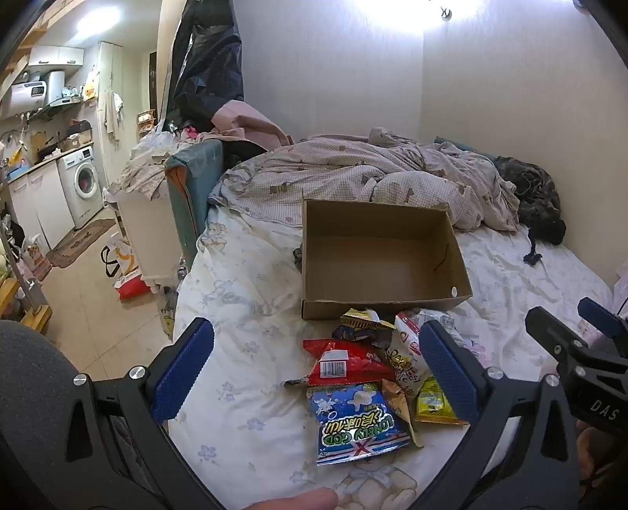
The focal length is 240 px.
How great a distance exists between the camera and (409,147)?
860 millimetres

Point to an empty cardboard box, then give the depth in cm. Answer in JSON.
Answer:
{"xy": [377, 255], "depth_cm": 47.3}

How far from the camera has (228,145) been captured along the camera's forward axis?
0.917m

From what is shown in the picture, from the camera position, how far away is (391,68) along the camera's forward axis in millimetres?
1426

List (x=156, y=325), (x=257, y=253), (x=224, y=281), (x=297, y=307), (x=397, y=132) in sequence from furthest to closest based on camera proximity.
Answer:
(x=397, y=132) > (x=156, y=325) > (x=257, y=253) > (x=224, y=281) > (x=297, y=307)

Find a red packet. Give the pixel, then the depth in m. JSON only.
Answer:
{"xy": [345, 363], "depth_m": 0.267}

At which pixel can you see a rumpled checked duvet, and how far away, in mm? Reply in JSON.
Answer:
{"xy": [353, 177], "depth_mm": 716}

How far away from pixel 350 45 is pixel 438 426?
6.765 feet

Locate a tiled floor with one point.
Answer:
[86, 298]

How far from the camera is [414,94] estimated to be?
61.44 inches

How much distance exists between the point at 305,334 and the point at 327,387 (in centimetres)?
11.5

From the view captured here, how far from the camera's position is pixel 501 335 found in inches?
12.95

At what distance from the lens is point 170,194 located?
54.7cm

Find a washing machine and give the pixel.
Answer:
(84, 184)

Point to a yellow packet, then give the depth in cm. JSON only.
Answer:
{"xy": [432, 400], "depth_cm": 23.3}

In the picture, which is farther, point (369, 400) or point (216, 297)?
point (216, 297)

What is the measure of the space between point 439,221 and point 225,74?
3.719ft

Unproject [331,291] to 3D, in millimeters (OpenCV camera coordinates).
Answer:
(28, 72, 427)

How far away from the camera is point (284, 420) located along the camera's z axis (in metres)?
0.243

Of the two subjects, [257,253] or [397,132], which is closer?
[257,253]

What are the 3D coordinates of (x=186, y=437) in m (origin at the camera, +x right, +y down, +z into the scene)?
(-0.159, 0.228, 0.198)

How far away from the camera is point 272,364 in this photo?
0.314 meters

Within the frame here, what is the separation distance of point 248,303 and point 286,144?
107.2 centimetres
